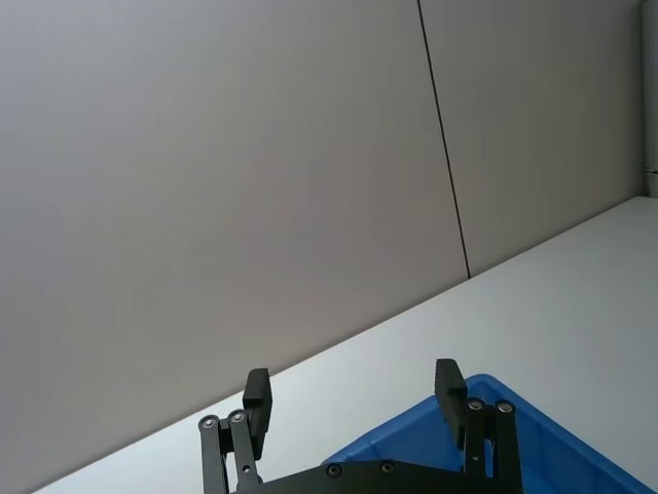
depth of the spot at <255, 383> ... 17.5 cm
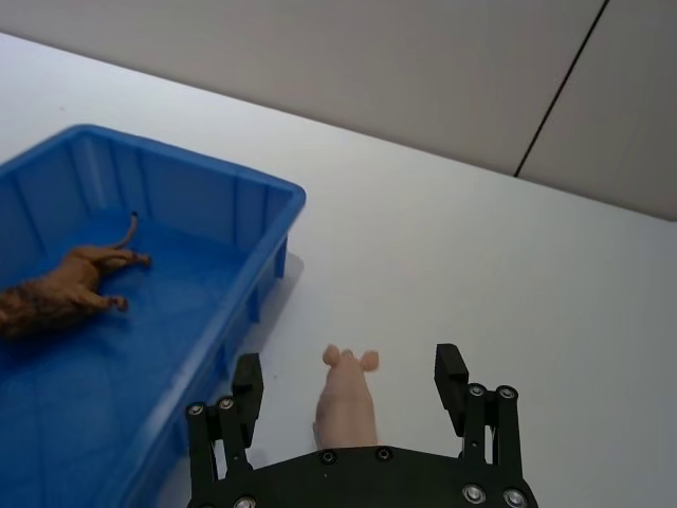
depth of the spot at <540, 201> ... 47.5 cm
